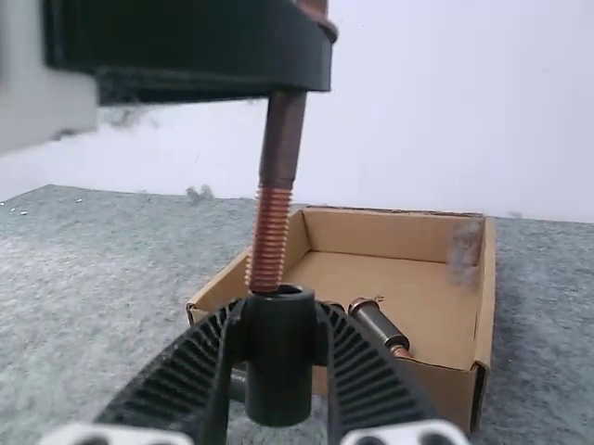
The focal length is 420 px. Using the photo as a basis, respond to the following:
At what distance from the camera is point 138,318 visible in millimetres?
287

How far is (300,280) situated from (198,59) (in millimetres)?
255

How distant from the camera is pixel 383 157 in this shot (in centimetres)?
42.4

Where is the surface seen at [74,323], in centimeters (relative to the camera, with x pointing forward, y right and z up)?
(28.7, -15.8, -6.8)

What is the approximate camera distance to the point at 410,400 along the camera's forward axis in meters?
0.079

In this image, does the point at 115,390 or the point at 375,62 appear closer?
the point at 115,390

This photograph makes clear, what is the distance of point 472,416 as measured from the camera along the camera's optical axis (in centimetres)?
17.4

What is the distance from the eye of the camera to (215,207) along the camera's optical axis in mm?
496

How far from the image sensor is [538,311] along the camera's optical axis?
25.5 centimetres

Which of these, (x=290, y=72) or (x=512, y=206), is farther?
(x=512, y=206)

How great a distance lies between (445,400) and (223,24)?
16.6 cm

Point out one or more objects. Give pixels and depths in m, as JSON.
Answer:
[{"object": "cardboard box", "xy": [437, 375], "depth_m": 0.168}, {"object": "sleeve", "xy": [276, 362], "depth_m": 0.104}]

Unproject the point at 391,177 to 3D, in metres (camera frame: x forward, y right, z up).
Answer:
(0.430, 0.088, 0.047)

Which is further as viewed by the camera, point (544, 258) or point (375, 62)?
point (375, 62)

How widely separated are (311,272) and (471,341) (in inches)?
5.02

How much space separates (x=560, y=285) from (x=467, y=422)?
154mm

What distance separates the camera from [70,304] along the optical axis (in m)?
0.312

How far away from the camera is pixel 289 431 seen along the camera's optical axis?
0.190 metres
